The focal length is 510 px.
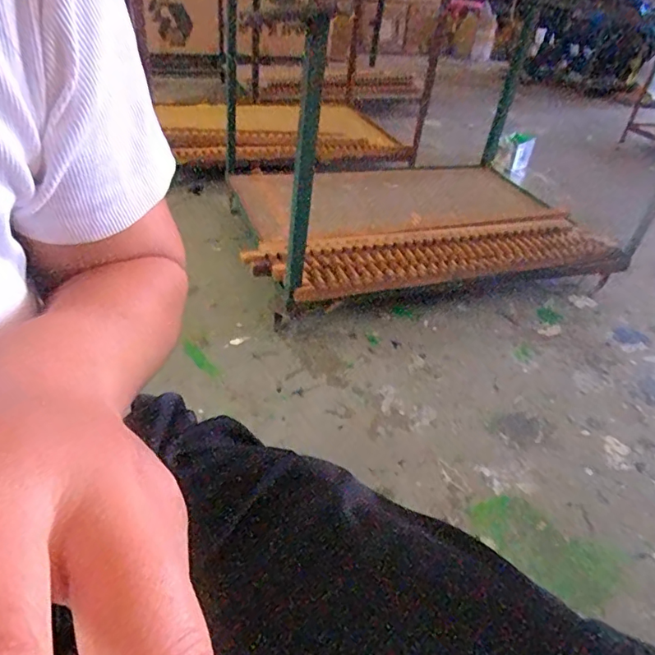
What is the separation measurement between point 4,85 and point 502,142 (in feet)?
6.745

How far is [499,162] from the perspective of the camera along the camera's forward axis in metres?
1.965

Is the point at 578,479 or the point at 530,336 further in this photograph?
the point at 530,336

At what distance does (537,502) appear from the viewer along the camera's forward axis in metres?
0.848

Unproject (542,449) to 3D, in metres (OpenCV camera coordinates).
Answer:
(0.393, 0.222, 0.934)

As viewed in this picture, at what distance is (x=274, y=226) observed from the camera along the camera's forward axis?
1.357 m

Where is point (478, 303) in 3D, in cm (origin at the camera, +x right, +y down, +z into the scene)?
(34.7, -5.5, 117.1)

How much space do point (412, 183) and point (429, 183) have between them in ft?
0.215

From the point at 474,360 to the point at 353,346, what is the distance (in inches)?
10.18

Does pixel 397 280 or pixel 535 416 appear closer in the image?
pixel 535 416

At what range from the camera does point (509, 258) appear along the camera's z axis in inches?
48.06

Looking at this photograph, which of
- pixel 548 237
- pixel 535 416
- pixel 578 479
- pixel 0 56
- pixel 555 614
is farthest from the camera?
pixel 548 237

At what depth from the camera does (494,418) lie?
0.980 m

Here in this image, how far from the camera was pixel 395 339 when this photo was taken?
112.6cm

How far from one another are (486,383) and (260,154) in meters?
1.048

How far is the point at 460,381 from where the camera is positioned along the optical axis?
1.041 m

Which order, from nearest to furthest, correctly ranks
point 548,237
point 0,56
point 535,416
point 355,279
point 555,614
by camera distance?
point 0,56, point 555,614, point 535,416, point 355,279, point 548,237

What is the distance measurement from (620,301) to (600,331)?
153 millimetres

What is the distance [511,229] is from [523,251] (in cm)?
10.5

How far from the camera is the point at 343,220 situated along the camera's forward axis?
1.270 metres

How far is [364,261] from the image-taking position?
113.7cm

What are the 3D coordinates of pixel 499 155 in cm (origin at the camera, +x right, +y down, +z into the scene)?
(66.0, -66.1, 195.6)

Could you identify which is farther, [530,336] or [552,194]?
[552,194]
